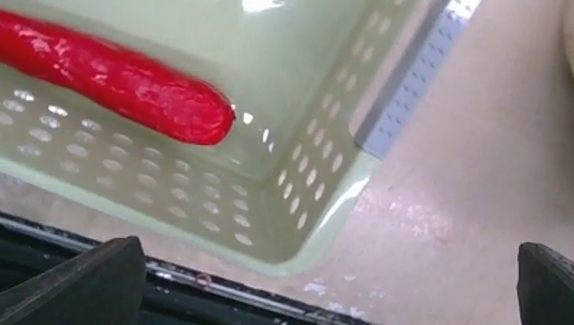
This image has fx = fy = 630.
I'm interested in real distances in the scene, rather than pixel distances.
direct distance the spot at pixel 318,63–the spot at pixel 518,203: 5.9 inches
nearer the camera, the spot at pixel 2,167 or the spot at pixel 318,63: The spot at pixel 2,167
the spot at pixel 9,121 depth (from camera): 10.2 inches
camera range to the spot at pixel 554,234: 14.6 inches
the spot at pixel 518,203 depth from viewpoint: 14.2 inches
